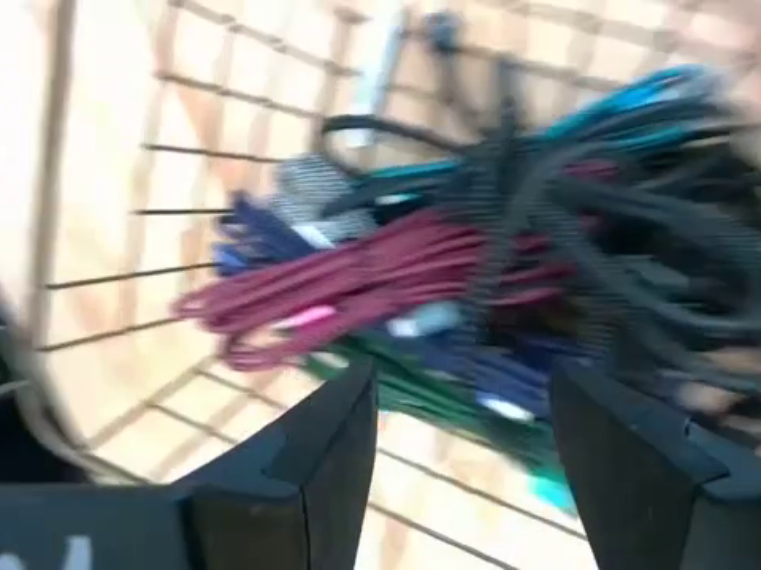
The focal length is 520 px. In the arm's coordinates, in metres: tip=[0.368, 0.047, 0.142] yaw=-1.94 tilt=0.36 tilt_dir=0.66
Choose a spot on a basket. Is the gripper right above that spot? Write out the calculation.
Basket: at (197, 81)
Where the gripper would land: (521, 298)
Offset right in the picture ≈ -0.183 m
Offset up in the picture ≈ 0.099 m
Picture right, in the arm's axes = (cos(yaw), sin(yaw)) = (cos(-1.94), sin(-1.94)) = (-0.361, -0.933)
Picture up, in the arm's axes = (-sin(yaw), cos(yaw)) = (0.933, -0.361)
Move = offset right × picture right + offset up × picture up = -0.183 × (-0.361, -0.933) + 0.099 × (0.933, -0.361) = (0.158, 0.135) m
New position = tip + move = (0.368, 0.047) + (0.158, 0.135) = (0.526, 0.182) m
Length of the move = √(0.158² + 0.135²) = 0.208 m
Lined up (within 0.02 m)? 0.208 ≥ 0.02, so no
